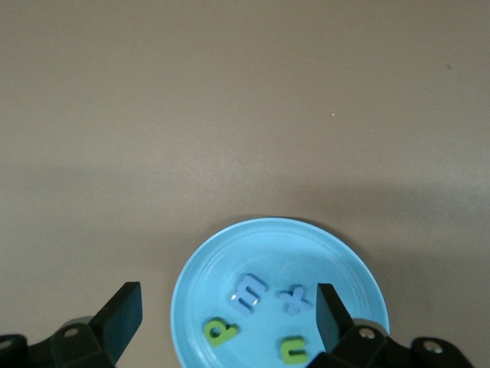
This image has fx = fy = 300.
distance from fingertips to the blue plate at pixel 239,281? 136 mm.
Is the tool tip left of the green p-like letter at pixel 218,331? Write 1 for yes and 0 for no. 0
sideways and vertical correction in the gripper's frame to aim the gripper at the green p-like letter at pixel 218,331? Left: 19 mm, down: 96 mm.
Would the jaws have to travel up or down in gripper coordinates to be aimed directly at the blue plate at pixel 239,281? Down.
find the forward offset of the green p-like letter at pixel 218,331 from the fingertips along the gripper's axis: 128 mm.
